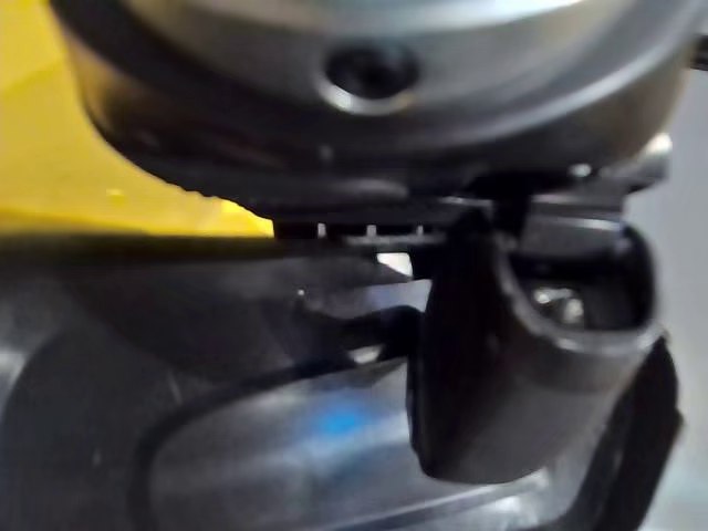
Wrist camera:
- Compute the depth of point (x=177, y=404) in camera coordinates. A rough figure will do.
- It's about 10 cm away.
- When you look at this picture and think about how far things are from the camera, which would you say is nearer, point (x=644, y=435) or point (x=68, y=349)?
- That's point (x=68, y=349).
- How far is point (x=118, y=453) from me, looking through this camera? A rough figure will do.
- 9 cm from the camera.
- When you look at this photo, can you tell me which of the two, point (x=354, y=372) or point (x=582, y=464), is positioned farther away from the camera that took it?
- Point (x=582, y=464) sits farther back.
